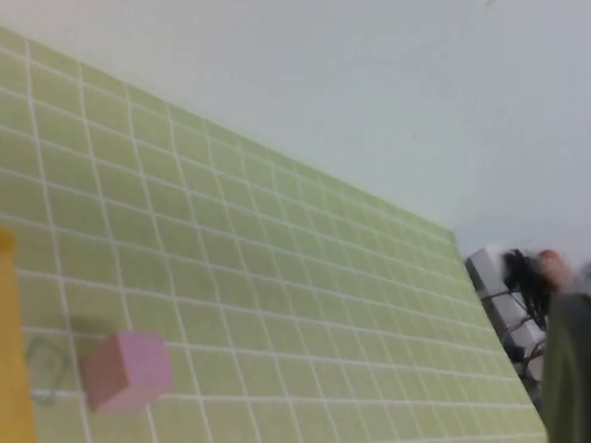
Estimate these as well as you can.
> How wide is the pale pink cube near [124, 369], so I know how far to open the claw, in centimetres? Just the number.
5.6
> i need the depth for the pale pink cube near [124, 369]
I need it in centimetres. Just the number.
44.7
